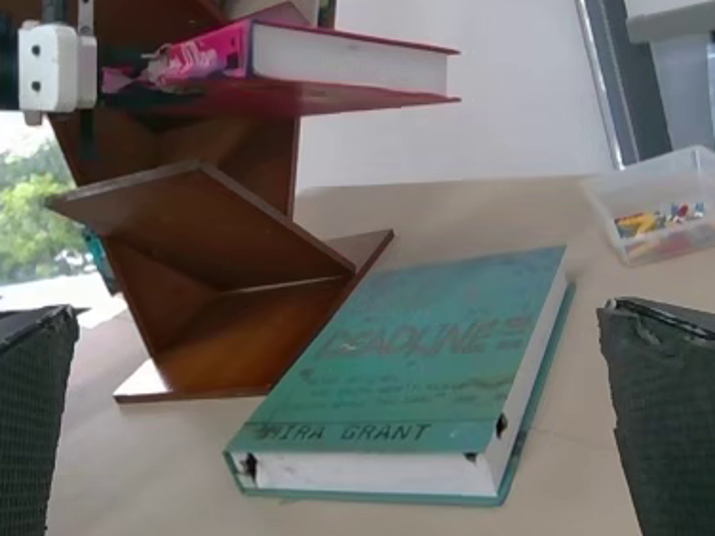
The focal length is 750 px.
Can you tell how far the book seen at (337, 57) is from the camera? In inches, please. Round it.
Answer:
approx. 17 in
For the spot at pixel (432, 388) and the spot at pixel (200, 392), whose distance to the camera is larger?
Answer:
the spot at pixel (200, 392)
camera to the spot at pixel (390, 462) longer than camera to the spot at pixel (366, 303)? Reply YES or NO.
Answer:
NO
What's the distance to the spot at pixel (552, 42) from the camera position? In inches, please. Round it.
Answer:
approx. 36 in
The spot at pixel (712, 232) — depth? In inches, please. Round it.
Answer:
approx. 22 in
